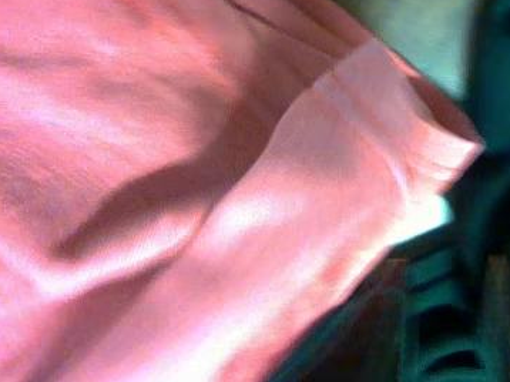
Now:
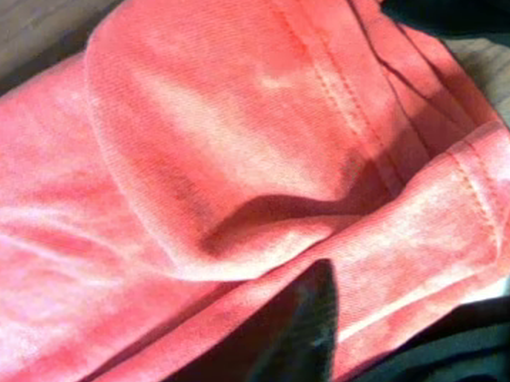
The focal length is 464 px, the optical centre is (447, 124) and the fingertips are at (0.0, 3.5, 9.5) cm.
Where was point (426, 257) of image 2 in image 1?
[321, 212]
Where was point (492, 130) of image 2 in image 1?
[366, 52]
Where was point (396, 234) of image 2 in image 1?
[280, 194]
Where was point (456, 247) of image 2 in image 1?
[350, 191]
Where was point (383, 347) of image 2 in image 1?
[323, 306]
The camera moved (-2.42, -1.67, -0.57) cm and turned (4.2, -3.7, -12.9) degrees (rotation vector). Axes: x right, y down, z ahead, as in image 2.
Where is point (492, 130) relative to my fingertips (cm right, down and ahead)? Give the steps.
Same point in image 1: (366, 52)
Lens distortion: small
With the camera's turn undone = (366, 52) rotated by (-4.2, 3.7, 12.9) degrees = (411, 74)
Shift in x = 411 − 492 = -81 px
Pixels from centre = 411 − 447 = -36 px
Depth = (focal length × move right − pixels from centre × move ahead) / shift = (464 × (-2.42) − (-36) × (-0.57)) / (-81) = (-1122.88 − 20.52) / (-81) = -1143.4 / (-81) = 14.1 cm
Right of the camera = (x − centre x) × depth / focal length = (492 − 447) × 14.1 / 464 = 1.4 cm
Down from the camera = (y − centre y) × depth / focal length = (130 − 124) × 14.1 / 464 = 0.2 cm
From the fingertips = (right, down, depth) − fingertips = (1.4, 0.2, 14.1) − (0.0, 3.5, 9.5) = (1.4, -3.3, 4.6) cm
Between the fingers? no
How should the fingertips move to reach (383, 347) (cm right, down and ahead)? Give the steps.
Same point in image 1: (323, 306)
Lens distortion: small
With the camera's turn undone = (323, 306) rotated by (-4.2, 3.7, 12.9) degrees = (310, 313)
Shift in x = 310 − 383 = -73 px
Pixels from centre = 310 − 447 = -137 px
Depth = (focal length × move right − pixels from centre × move ahead) / shift = (464 × (-2.42) − (-137) × (-0.57)) / (-73) = (-1122.88 − 78.09) / (-73) = -1200.97 / (-73) = 16.5 cm
Right of the camera = (x − centre x) × depth / focal length = (383 − 447) × 16.5 / 464 = -2.3 cm
Down from the camera = (y − centre y) × depth / focal length = (347 − 124) × 16.5 / 464 = 7.9 cm
From the fingertips = (right, down, depth) − fingertips = (-2.3, 7.9, 16.5) − (0.0, 3.5, 9.5) = (-2.3, 4.4, 7.0) cm
Between the fingers? no
